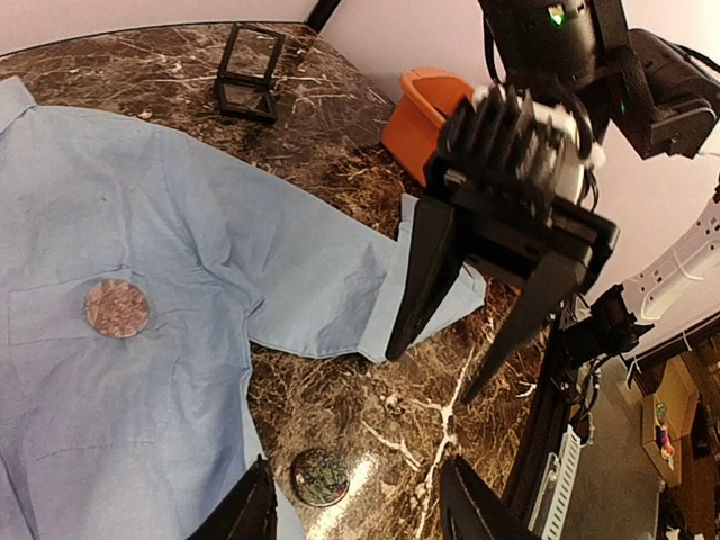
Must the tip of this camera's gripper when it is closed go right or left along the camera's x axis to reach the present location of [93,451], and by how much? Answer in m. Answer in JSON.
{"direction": "left", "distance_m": 0.135}

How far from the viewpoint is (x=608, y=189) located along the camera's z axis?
1.930 feet

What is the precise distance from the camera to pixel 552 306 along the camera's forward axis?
0.145 meters

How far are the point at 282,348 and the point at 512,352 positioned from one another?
0.604 feet

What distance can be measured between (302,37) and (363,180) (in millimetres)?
360

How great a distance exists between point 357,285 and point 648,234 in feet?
1.970

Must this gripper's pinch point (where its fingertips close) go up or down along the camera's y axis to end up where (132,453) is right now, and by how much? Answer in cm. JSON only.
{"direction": "down", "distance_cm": 4.6}

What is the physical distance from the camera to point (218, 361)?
0.241 metres

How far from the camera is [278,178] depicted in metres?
0.379

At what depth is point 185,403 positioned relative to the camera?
21.4 cm

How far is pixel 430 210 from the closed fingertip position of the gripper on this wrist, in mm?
120

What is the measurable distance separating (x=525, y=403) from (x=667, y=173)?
49.0 centimetres

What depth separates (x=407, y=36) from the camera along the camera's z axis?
65.8 cm

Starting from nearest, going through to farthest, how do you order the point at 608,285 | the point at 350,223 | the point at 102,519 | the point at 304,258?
the point at 102,519 < the point at 304,258 < the point at 350,223 < the point at 608,285

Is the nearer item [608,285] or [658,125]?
[658,125]

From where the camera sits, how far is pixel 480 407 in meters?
0.377

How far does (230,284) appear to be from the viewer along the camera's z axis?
27.1 cm

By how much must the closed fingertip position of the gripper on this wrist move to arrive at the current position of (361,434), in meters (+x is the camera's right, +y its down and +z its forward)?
(0.006, 0.076, 0.197)

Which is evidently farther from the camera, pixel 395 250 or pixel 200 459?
pixel 395 250

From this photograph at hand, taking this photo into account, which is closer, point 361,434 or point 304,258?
point 361,434

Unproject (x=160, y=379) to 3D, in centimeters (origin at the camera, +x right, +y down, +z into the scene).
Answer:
(-11.2, 6.4, 20.2)

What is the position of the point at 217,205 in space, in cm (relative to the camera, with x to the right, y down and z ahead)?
(-10.7, -5.3, 29.6)

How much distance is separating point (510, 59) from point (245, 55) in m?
0.443

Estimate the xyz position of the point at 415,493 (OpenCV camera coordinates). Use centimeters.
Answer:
(5.5, 18.6, 28.5)

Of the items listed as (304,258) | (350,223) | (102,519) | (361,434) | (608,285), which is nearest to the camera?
(102,519)

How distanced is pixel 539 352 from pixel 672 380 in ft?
1.924

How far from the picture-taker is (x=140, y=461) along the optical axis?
0.173 meters
